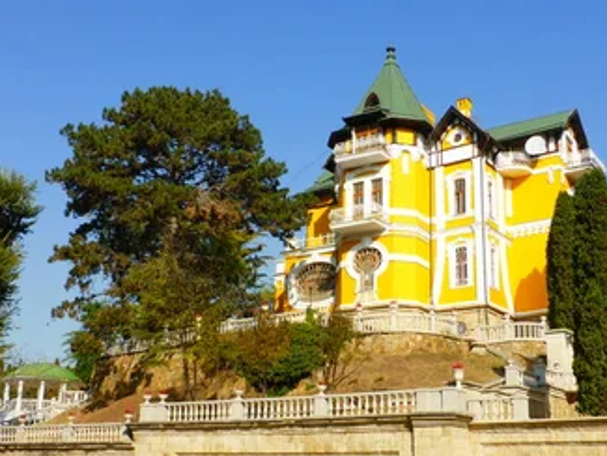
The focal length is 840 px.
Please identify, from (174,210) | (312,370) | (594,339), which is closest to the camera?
(594,339)

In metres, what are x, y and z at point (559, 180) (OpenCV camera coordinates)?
(14.76, -2.74, 47.92)

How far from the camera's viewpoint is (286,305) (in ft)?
177

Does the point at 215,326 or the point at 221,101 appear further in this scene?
the point at 221,101

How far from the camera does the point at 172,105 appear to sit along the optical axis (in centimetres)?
4650

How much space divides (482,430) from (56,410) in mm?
30795

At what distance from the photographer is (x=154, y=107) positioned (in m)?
46.4

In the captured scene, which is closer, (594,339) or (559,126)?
(594,339)

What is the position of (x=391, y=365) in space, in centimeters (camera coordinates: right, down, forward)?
(379, 592, 3585)

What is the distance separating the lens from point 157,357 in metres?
39.9

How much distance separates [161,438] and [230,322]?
15573 millimetres

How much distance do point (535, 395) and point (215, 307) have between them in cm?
1533

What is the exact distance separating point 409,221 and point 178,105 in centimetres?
1459

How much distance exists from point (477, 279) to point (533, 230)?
489 cm

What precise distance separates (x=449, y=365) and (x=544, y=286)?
13885 mm

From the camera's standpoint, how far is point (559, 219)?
29.8 meters

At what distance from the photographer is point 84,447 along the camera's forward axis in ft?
96.4

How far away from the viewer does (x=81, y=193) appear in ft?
150

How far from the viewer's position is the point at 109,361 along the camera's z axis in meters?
46.7

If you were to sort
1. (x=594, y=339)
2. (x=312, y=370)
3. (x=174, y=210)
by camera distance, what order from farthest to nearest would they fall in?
(x=174, y=210) → (x=312, y=370) → (x=594, y=339)

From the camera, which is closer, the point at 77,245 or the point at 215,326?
the point at 215,326

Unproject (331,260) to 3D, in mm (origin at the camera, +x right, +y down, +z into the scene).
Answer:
(1737, 2026, 51591)

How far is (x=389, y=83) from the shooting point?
50.7 meters
